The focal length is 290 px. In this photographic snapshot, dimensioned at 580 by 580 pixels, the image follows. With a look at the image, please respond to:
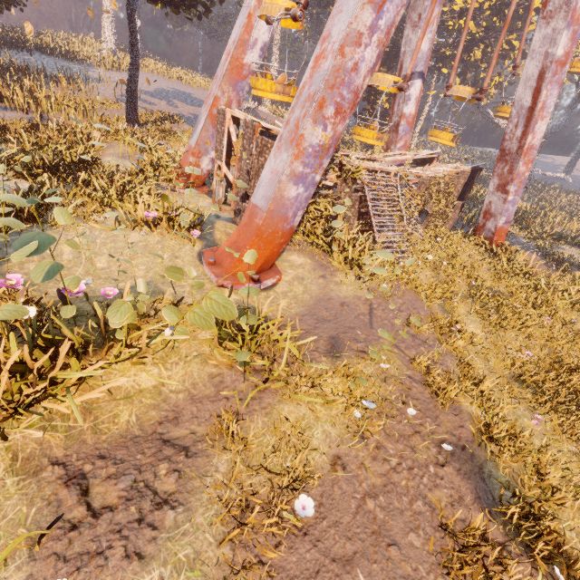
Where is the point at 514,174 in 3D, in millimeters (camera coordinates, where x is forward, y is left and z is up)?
(13875, -10731, 5528)

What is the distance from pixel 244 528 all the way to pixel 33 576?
217 cm

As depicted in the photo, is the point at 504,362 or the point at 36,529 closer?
the point at 36,529

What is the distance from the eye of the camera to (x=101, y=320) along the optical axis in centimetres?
487

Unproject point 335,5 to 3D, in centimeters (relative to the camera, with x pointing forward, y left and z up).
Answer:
(746, -118, 731)

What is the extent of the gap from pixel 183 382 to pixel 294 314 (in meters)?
3.68

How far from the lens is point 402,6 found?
7301 millimetres

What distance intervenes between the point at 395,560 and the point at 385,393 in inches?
107

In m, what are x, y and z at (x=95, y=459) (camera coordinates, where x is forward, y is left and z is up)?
(4.18, 2.80, -2.45)

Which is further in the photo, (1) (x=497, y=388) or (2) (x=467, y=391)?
(1) (x=497, y=388)

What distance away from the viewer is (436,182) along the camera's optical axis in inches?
587

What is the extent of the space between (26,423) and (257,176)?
8.90 metres

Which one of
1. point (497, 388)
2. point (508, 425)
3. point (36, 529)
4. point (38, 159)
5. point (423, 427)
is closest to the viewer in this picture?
point (36, 529)

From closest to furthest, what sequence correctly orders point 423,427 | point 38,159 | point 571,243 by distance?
point 423,427
point 38,159
point 571,243

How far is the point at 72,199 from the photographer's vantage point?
10.3 m

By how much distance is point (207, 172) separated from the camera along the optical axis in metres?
14.8

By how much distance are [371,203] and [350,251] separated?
132 inches

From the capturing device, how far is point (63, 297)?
209 inches

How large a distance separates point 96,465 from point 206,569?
208 centimetres

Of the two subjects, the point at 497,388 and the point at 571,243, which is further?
the point at 571,243

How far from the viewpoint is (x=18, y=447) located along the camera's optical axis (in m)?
3.89

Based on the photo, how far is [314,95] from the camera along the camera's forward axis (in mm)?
7508

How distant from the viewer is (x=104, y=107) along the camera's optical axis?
71.5 ft
